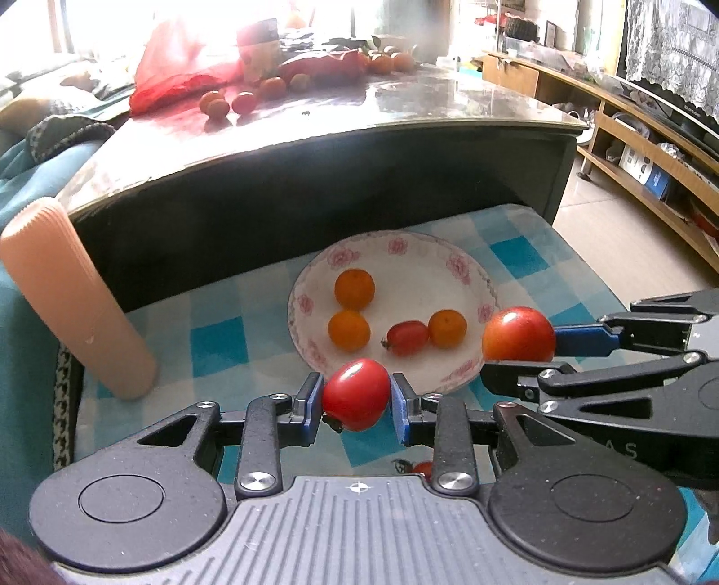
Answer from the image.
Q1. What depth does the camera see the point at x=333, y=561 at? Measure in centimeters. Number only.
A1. 4.1

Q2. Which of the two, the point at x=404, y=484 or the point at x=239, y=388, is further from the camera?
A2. point at x=239, y=388

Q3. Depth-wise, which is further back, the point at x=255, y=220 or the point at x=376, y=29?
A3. point at x=376, y=29

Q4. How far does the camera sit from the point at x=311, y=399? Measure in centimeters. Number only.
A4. 11.6

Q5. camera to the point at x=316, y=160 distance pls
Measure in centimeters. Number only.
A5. 26.8

